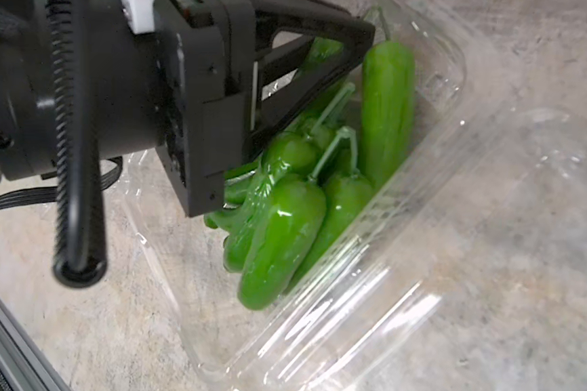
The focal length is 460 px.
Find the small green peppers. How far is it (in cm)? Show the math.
Location: (280, 228)
Opposite edges: (250, 308), (323, 153)
Size in the image = √((323 - 250)² + (308 - 153)²) = 171 px
Actual size ≈ 7.3 cm
Distance from the camera = focal length × actual size / size in the image = 460 × 7.3 / 171 = 19.6 cm
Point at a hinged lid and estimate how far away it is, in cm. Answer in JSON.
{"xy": [550, 285], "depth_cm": 16.7}
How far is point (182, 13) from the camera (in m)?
0.14
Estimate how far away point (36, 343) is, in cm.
42.8
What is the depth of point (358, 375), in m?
0.21
